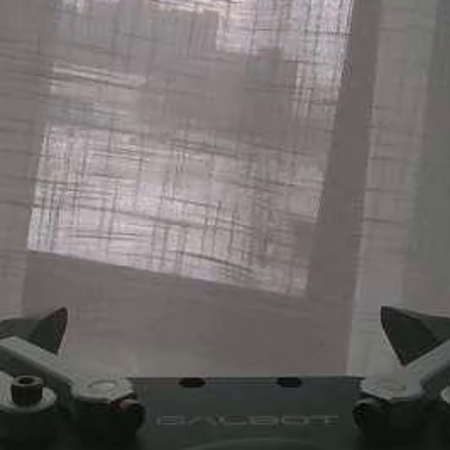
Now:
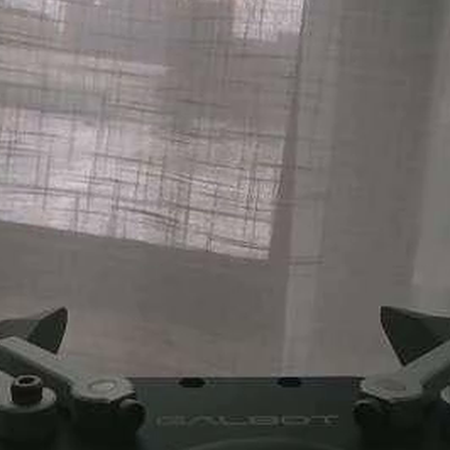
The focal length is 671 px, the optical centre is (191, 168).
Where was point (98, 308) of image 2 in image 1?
[159, 358]
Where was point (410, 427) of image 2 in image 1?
on the gripper
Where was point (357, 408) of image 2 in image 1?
on the gripper
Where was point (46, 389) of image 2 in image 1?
on the gripper
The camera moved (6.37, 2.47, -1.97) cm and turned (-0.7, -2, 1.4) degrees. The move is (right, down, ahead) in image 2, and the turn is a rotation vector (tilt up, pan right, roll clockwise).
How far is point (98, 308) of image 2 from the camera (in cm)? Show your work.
In image 1: (159, 358)
Lens distortion: small
Without the rotation = (159, 358) rotated by (0.7, 2, -1.4) degrees = (187, 349)
Disparity in x = 187 - 98 = 89 px
Pixels from centre = 187 - 191 = -4 px
Depth = (focal length × move right - pixels from centre × move ahead) / disparity = (671 × 6.37 - (-4) × (-1.97)) / 89 = (4274.27 - 7.88) / 89 = 4266.39 / 89 = 47.9 cm
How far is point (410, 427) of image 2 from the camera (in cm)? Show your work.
In image 1: it moves with the camera, so can't triangulate
Depth ≈ 12.3 cm
